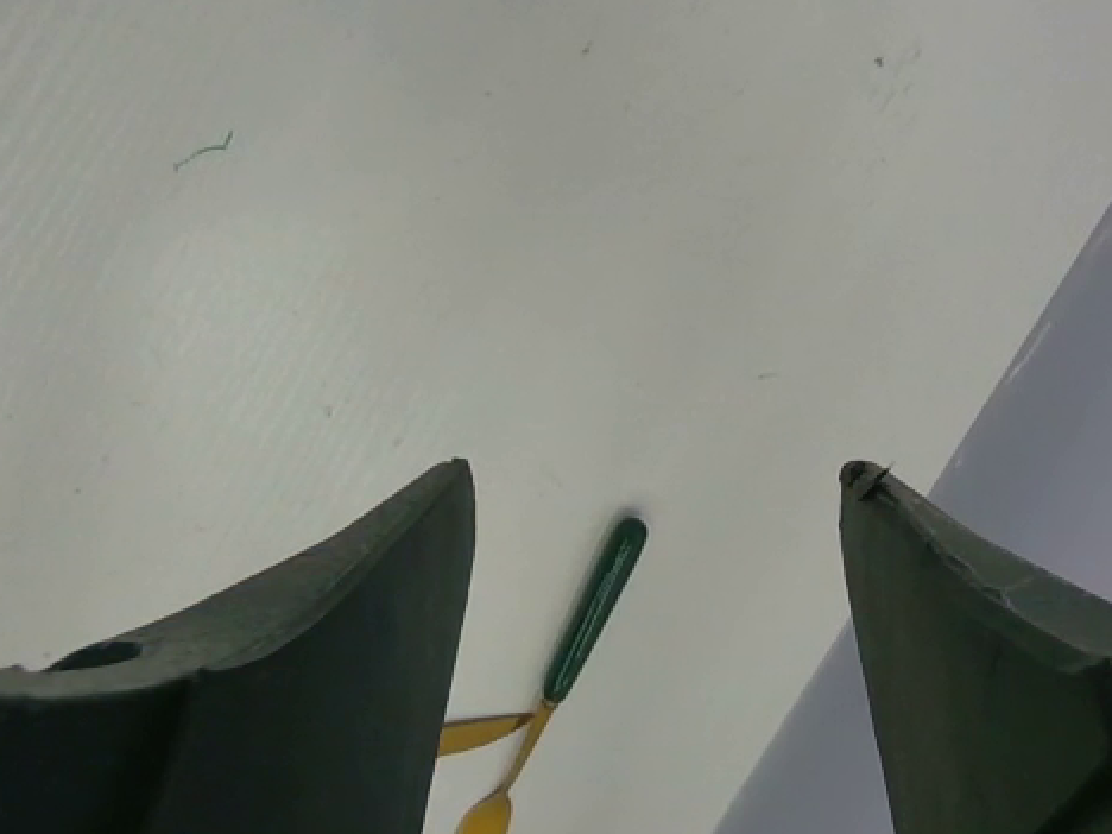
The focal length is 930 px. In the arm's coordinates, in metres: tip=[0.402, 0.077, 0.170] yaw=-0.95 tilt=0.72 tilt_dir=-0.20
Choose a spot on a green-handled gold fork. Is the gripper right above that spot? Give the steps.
Green-handled gold fork: pixel (485, 828)
Going straight down, the gripper lands at: (365, 240)
Gap right in the picture ≈ 0.017 m
Gap up in the picture ≈ -0.257 m
Picture right, in the arm's axes = (cos(yaw), sin(yaw)) = (cos(-0.95), sin(-0.95)) = (0.582, -0.813)
Picture up, in the arm's axes = (-sin(yaw), cos(yaw)) = (0.813, 0.582)
Move = gap right * picture right + gap up * picture up = 0.017 * (0.582, -0.813) + (-0.257) * (0.813, 0.582) = (-0.199, -0.163) m
Goal = tip + move = (0.402, 0.077) + (-0.199, -0.163) = (0.203, -0.086) m
Distance to move = sqrt((-0.199)^2 + (-0.163)^2) = 0.257 m
Lined up (within 0.02 m)? 0.257 >= 0.02, so no
